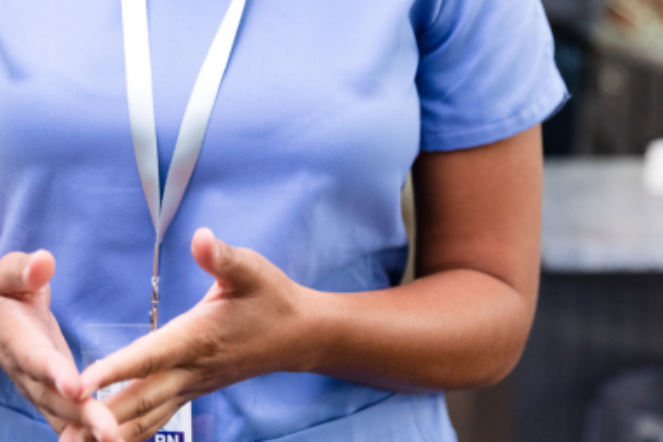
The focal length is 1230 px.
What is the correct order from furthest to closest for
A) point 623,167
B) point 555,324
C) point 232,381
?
point 623,167 → point 555,324 → point 232,381

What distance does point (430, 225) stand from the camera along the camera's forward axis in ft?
3.24

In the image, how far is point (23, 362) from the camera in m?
0.72

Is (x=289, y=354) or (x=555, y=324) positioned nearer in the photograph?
(x=289, y=354)

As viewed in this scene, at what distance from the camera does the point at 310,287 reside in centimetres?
90

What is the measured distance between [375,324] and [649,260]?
1.22 meters

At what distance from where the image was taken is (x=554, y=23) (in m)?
3.90

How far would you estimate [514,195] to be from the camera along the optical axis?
0.96 m

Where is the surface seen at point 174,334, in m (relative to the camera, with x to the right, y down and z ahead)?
(-0.09, 0.07, 0.74)

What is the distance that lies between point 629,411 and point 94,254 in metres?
1.43

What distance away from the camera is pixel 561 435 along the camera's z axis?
223 cm

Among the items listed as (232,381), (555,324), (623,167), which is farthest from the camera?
(623,167)

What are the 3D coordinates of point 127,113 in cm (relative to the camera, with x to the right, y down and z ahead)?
(-14, -7, 84)

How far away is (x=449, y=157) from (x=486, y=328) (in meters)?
0.13

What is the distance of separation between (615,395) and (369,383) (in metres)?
1.32

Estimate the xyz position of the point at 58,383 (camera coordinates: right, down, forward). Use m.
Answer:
(-0.15, 0.09, 0.69)

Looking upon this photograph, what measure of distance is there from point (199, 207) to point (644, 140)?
10.6 ft

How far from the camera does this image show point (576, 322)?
2.18 m

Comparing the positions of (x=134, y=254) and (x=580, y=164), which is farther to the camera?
(x=580, y=164)

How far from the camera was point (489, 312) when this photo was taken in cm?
96

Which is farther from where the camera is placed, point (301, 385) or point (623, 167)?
point (623, 167)

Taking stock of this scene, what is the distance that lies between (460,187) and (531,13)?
5.6 inches

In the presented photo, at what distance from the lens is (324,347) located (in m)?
0.84
